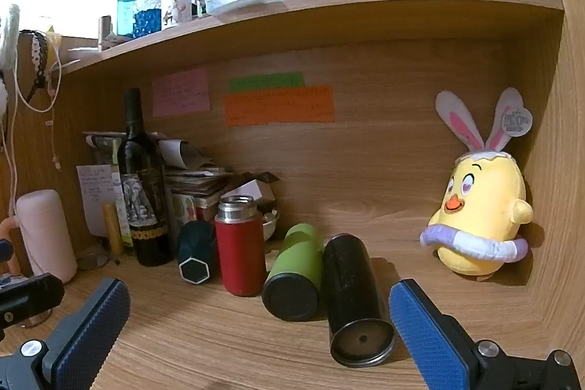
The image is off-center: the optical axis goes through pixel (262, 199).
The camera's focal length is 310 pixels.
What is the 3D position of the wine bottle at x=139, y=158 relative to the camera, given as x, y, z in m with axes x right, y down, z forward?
(-0.184, -0.059, 0.460)

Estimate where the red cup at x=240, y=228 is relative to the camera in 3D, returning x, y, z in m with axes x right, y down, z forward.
(-0.021, 0.039, 0.378)

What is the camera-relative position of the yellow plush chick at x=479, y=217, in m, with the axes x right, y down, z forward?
(0.280, 0.026, 0.315)

